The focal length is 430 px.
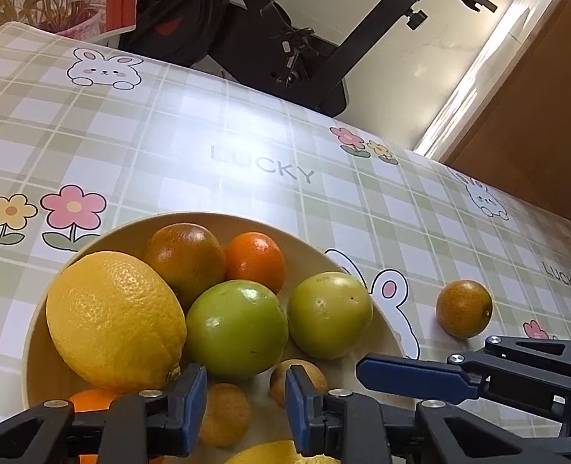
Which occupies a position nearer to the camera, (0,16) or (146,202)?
(146,202)

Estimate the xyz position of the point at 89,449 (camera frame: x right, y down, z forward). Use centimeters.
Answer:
(-4.4, 4.9, 8.1)

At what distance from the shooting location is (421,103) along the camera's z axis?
122.7 cm

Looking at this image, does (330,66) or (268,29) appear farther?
(330,66)

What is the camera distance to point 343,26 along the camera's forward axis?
3.919 feet

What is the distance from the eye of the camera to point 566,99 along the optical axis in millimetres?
566

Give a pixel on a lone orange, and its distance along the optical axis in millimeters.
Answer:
(463,309), 279 millimeters

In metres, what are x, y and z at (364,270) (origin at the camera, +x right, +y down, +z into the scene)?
(0.058, 0.027, 0.308)

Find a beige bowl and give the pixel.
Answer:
(44, 310)

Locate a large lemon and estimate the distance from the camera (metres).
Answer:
(114, 321), 0.145 metres

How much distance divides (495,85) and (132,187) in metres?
0.621

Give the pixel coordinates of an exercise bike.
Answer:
[252,17]

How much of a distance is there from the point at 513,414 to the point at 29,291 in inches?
13.16

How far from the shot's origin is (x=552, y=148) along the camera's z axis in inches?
24.37

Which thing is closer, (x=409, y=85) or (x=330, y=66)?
(x=330, y=66)

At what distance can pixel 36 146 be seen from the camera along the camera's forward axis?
25.8 centimetres

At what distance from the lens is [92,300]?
147 mm

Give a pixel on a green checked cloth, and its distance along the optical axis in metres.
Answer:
(194, 143), 0.330 metres

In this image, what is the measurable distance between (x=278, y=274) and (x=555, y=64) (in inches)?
24.26

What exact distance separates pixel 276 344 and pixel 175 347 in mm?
48

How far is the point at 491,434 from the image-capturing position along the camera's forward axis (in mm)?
78

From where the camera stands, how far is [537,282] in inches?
16.77
